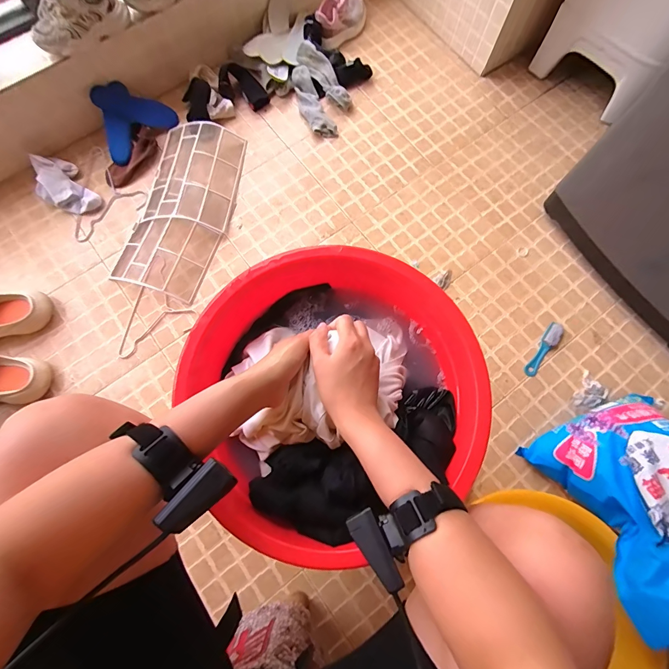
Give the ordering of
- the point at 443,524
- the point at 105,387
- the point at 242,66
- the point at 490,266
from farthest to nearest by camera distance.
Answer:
1. the point at 242,66
2. the point at 490,266
3. the point at 105,387
4. the point at 443,524

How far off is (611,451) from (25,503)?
881 millimetres

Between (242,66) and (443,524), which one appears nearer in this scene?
(443,524)

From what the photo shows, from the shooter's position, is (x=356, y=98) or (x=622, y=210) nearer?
(x=622, y=210)

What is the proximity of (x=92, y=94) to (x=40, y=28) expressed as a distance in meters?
0.14

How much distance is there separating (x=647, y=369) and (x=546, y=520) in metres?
0.78

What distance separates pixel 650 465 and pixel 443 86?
1130 millimetres

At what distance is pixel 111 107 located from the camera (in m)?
0.98

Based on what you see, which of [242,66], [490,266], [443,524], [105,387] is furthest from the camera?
[242,66]

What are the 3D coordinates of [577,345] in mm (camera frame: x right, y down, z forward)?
(608, 28, 881)

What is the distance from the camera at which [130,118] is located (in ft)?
3.34

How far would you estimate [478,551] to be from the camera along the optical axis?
0.948 ft

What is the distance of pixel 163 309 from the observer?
2.991ft

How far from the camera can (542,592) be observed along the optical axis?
0.30m

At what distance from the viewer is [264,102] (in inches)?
41.84

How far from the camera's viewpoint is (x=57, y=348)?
35.01 inches

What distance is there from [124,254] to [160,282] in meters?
0.13

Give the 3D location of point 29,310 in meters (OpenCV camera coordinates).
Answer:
(-0.735, -0.059, 0.851)

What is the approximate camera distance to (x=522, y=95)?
109.2 centimetres

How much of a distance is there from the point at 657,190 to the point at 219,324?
1131mm

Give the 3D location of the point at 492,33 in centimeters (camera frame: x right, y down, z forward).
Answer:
(44.6, -85.2, 99.7)

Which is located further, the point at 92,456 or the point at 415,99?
the point at 415,99

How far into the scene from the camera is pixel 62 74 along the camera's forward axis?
87.7cm
